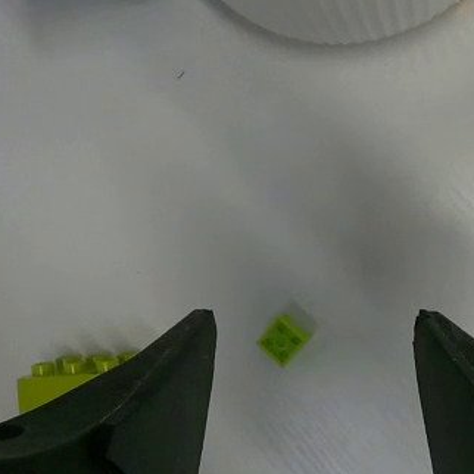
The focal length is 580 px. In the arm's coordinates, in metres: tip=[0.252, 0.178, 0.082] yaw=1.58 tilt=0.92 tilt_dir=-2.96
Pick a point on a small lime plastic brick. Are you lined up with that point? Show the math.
Small lime plastic brick: at (286, 336)
Spot straight below the gripper: (369, 299)
Error right in the image ~ -0.034 m
Error up in the image ~ -0.016 m
Image right, in the arm's axes = (cos(yaw), sin(yaw)) = (cos(1.58), sin(1.58)) = (-0.009, 1.000)
Image up, in the arm's axes = (-sin(yaw), cos(yaw)) = (-1.000, -0.009)
Move = error right * image right + error up * image up = -0.034 * (-0.009, 1.000) + (-0.016) * (-1.000, -0.009) = (0.016, -0.034) m
New position = tip + move = (0.252, 0.178) + (0.016, -0.034) = (0.268, 0.144) m
Length of the move = sqrt(0.016**2 + (-0.034)**2) = 0.038 m
Lined up (within 0.02 m)? 0.038 >= 0.02, so no
